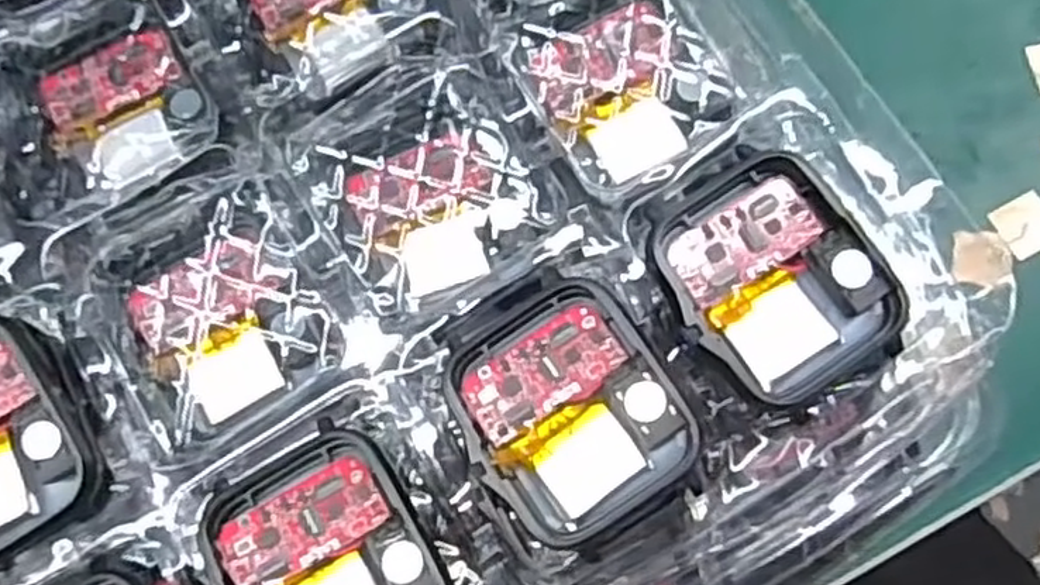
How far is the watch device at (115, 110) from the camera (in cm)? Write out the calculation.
Edge pixels: (52, 153), (196, 78)
Real size ≈ 3.6 cm
Size in pixels = √((196 - 52)² + (153 - 78)²) = 162 px
Focal length ≈ 930 px
Distance = focal length × real size / size in pixels = 930 × 3.6 / 162 = 20.7 cm
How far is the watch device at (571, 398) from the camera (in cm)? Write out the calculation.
Edge pixels: (482, 319), (622, 528)
Real size ≈ 4.8 cm
Size in pixels = √((622 - 482)² + (528 - 319)²) = 252 px
Distance = focal length × real size / size in pixels = 930 × 4.8 / 252 = 17.7 cm
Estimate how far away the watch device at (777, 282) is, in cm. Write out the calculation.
Edge pixels: (713, 186), (848, 379)
Real size ≈ 4.4 cm
Size in pixels = √((848 - 713)² + (379 - 186)²) = 236 px
Distance = focal length × real size / size in pixels = 930 × 4.4 / 236 = 17.3 cm
